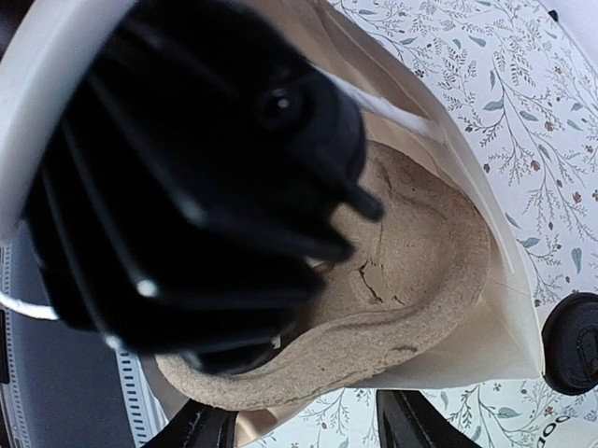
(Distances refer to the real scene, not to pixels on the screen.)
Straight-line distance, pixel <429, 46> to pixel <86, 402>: 77 centimeters.
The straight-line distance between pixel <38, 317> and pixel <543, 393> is 78 centimeters.
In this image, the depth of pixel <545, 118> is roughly 34 centimeters.
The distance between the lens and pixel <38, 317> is 43 centimeters.
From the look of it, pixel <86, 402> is 37 centimeters from the camera.
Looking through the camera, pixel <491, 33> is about 39 centimeters away.
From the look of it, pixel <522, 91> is 35 centimeters from the camera.
